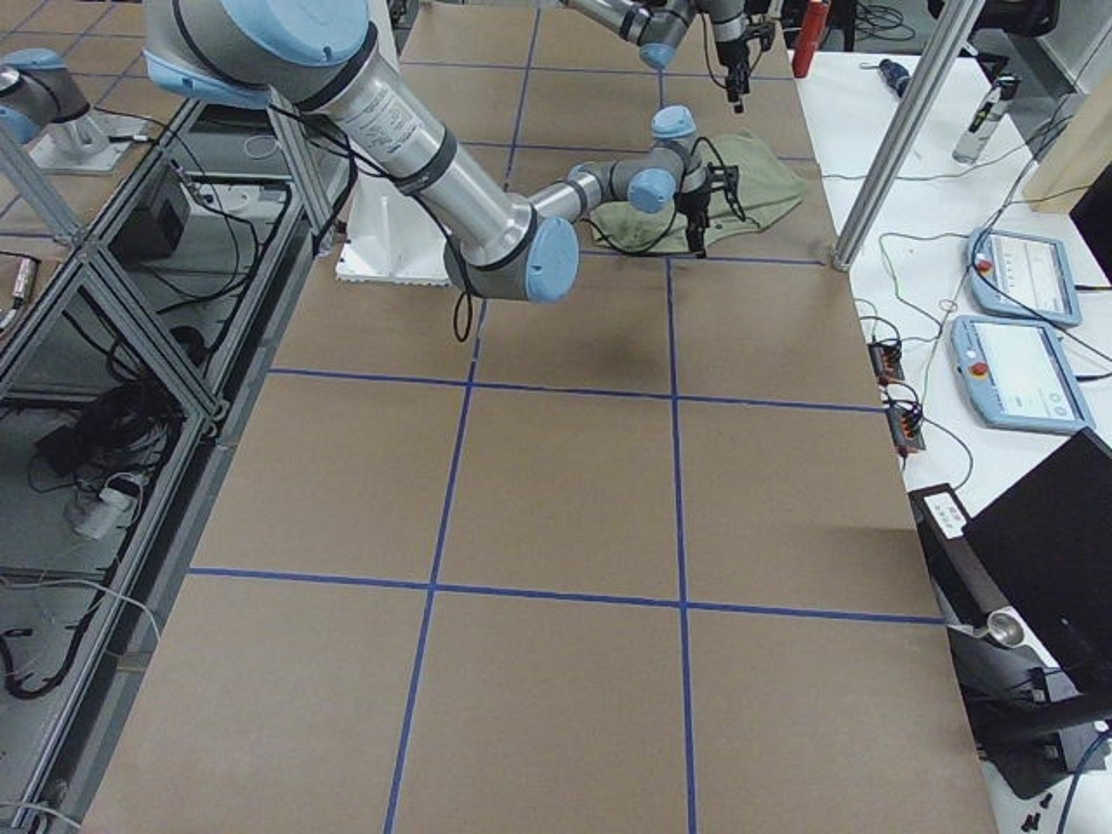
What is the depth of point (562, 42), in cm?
202.5
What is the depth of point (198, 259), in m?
2.50
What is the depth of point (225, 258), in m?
2.48
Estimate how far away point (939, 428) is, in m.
1.32
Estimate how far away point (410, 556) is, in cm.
105.5
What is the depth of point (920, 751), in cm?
88.8
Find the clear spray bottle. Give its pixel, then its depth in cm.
(984, 122), 176.7 cm
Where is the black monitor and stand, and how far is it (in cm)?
(1024, 584), 93.4 cm
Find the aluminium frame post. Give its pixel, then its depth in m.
(953, 26), 1.015 m
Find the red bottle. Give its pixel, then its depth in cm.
(812, 26), 199.8 cm
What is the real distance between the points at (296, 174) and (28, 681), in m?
1.46
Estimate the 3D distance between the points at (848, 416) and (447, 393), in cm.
76.3
